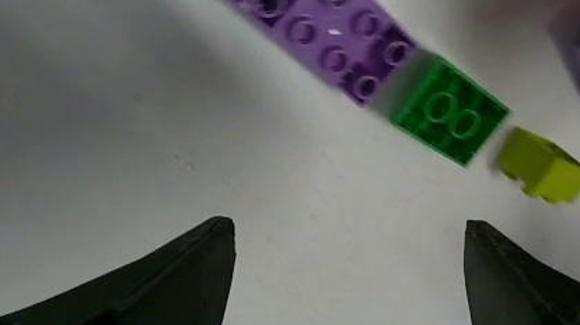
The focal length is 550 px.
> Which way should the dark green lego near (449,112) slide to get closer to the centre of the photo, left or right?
Left
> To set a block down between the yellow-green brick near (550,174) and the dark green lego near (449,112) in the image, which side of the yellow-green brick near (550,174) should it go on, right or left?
Left
